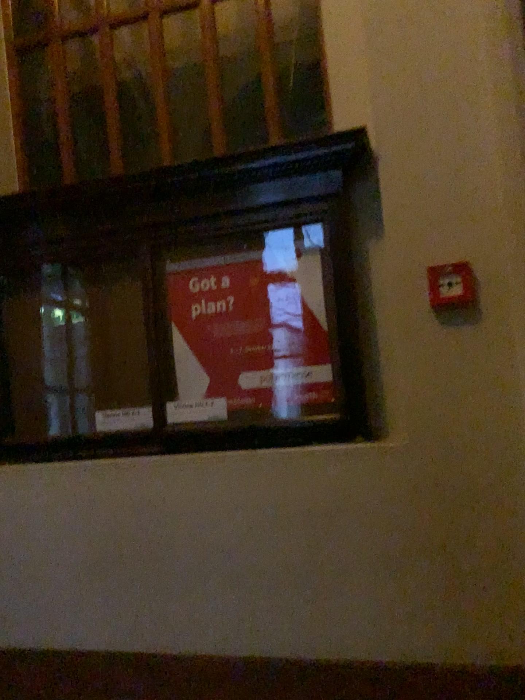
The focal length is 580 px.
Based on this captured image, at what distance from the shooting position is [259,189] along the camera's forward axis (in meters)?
2.15

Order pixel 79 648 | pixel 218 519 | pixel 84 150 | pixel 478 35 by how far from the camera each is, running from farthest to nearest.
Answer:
pixel 84 150
pixel 79 648
pixel 218 519
pixel 478 35

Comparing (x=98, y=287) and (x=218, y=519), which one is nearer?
(x=218, y=519)

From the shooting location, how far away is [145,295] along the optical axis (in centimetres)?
229

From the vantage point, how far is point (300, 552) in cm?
209

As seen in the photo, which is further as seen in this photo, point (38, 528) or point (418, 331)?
point (38, 528)

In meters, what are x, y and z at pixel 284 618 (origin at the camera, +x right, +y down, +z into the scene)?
(0.08, 1.00, 2.11)

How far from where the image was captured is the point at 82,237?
2338 mm

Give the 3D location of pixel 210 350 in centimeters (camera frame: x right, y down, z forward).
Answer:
(-20, 3, 229)

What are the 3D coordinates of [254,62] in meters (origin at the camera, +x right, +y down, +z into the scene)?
(-0.03, -1.21, 2.51)

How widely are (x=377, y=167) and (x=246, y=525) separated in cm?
138

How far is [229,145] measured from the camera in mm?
2521

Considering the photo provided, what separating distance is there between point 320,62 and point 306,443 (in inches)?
60.1

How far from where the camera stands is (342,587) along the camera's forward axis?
2.06 m

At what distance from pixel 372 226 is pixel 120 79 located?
1.44m

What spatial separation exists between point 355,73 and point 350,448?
4.55 ft

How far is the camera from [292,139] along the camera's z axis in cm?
230

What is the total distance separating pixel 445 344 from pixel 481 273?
0.86 feet

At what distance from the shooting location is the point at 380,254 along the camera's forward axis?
2.04m

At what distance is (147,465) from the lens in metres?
2.25

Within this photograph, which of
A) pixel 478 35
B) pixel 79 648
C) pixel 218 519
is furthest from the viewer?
pixel 79 648

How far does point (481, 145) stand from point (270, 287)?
0.87 metres
